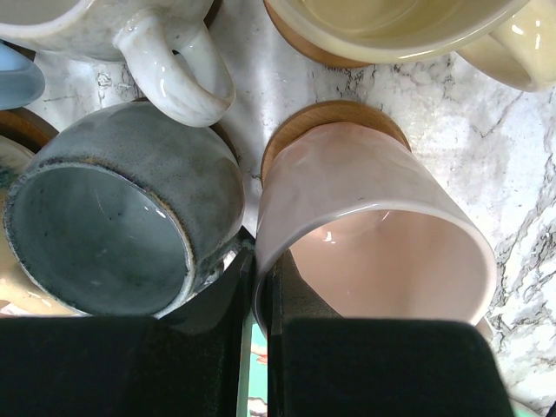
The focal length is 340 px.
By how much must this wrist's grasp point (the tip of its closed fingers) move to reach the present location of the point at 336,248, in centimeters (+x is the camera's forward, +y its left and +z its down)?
(5.7, -4.1, 0.3)

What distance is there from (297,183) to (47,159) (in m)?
0.09

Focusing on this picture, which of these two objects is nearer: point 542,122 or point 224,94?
point 224,94

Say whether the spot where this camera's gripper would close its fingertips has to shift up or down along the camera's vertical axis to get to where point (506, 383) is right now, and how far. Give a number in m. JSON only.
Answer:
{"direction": "down", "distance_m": 0.121}

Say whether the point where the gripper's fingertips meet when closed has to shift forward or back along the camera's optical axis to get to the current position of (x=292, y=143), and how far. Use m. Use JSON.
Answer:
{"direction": "forward", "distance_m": 0.039}

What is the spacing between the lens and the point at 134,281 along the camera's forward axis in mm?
177

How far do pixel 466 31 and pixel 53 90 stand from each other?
8.70 inches

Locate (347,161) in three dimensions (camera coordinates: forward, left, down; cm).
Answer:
(12.9, -2.5, -2.0)

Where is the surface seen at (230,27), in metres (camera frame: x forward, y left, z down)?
(0.177, 0.026, -0.097)

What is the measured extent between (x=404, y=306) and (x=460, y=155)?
9.5cm

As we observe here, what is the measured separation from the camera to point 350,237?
0.687 feet

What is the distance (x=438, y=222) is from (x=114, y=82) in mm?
191

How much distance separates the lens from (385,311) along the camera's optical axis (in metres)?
0.17

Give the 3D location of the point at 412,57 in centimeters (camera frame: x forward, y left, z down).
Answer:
(8.4, -3.3, -3.9)

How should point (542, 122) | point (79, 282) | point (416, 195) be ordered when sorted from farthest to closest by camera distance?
point (542, 122) → point (79, 282) → point (416, 195)

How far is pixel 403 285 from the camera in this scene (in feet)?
0.56

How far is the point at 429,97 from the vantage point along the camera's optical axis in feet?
0.60

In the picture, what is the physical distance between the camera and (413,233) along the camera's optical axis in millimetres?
175

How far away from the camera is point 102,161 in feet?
0.39

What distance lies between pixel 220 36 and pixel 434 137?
13.0cm

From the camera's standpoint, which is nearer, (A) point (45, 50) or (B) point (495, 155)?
(A) point (45, 50)

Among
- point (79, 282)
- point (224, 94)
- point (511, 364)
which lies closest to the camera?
point (224, 94)

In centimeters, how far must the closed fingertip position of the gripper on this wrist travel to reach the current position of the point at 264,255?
3.4

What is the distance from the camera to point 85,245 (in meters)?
0.18

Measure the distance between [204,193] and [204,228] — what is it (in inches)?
0.57

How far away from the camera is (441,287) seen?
0.484 ft

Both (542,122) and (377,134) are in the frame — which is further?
(542,122)
